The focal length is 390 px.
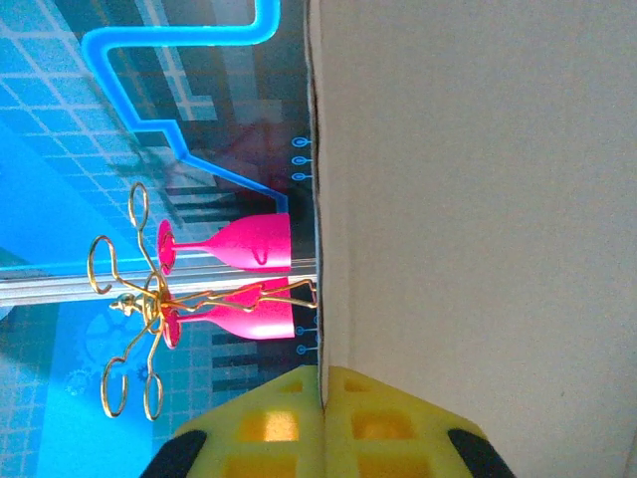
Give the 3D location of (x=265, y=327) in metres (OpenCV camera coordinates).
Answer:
(-0.073, 0.112, 0.518)

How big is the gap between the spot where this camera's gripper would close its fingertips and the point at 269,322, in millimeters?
434

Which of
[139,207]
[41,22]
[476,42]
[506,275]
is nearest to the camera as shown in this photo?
[476,42]

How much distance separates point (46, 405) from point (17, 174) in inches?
18.67

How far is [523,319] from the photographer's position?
0.547ft

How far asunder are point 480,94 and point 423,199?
4.4 cm

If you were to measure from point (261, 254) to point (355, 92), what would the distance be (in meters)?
0.380

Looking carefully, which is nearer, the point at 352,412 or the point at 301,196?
the point at 352,412

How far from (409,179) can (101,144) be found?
36.8 cm

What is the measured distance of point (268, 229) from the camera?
1.671 feet

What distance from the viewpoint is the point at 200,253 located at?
0.702 metres

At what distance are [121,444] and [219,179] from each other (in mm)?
529

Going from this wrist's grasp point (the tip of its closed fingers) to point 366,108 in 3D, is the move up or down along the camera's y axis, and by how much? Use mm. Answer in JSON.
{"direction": "up", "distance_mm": 85}

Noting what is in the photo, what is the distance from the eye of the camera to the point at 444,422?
2.58 inches

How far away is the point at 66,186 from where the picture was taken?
1.531 feet

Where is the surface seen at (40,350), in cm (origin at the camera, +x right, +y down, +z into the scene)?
(-52.6, 20.1, 72.5)

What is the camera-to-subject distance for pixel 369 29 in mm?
138

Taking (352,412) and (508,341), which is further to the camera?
(508,341)

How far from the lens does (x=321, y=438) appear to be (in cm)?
6.2

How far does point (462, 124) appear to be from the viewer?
0.484ft

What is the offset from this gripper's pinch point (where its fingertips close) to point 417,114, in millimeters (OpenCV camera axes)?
(35, -83, 53)

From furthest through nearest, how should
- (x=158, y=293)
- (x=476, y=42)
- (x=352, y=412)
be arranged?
(x=158, y=293) → (x=476, y=42) → (x=352, y=412)

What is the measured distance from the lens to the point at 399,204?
154 mm

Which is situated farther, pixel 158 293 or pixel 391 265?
pixel 158 293

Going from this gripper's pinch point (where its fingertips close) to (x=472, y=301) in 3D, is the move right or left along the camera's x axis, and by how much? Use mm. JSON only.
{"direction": "right", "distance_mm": 63}

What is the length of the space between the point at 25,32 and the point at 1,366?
687 mm

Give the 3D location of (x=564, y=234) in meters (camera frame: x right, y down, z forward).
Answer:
(0.099, -0.003, 0.157)
